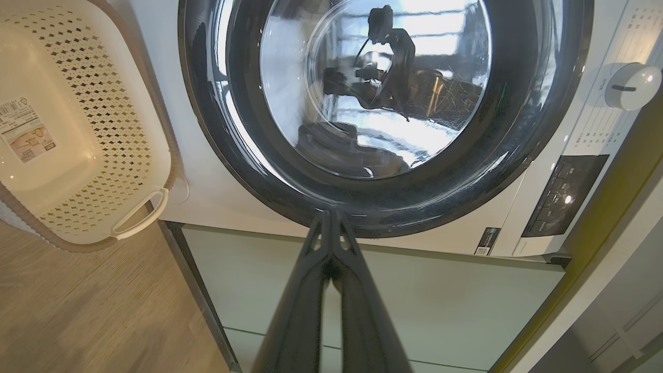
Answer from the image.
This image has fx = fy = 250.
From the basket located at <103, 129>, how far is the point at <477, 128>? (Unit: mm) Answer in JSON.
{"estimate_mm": 596}
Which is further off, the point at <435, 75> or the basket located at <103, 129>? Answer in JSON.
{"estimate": "basket located at <103, 129>"}
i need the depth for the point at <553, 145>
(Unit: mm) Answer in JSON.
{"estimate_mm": 334}
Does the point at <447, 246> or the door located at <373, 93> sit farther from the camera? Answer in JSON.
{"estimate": "point at <447, 246>"}
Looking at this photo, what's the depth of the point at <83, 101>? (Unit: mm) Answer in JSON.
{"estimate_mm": 394}
